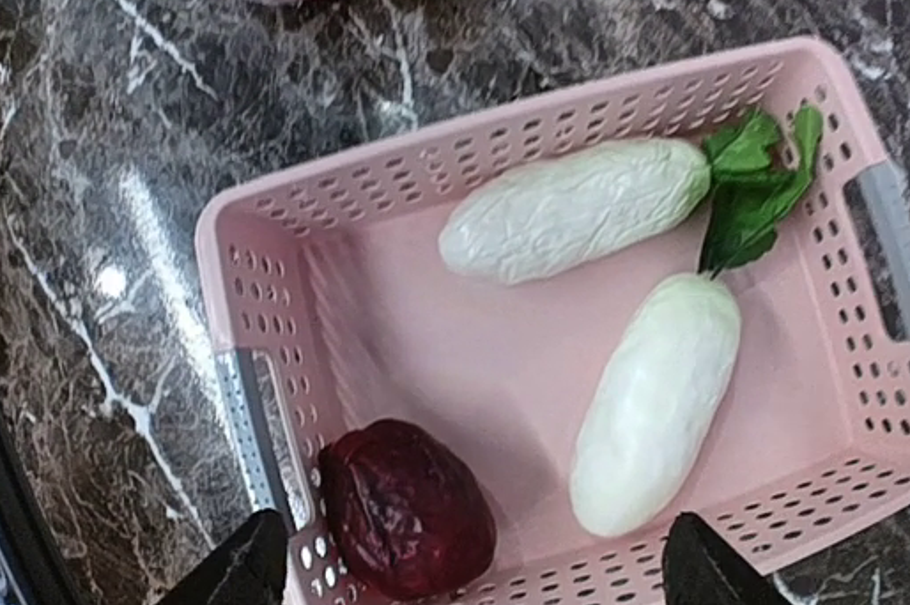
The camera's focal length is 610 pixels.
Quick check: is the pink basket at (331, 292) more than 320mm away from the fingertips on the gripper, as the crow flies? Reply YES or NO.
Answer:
NO
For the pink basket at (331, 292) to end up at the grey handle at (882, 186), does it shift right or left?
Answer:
right
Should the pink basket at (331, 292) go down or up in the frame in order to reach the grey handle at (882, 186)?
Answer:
up
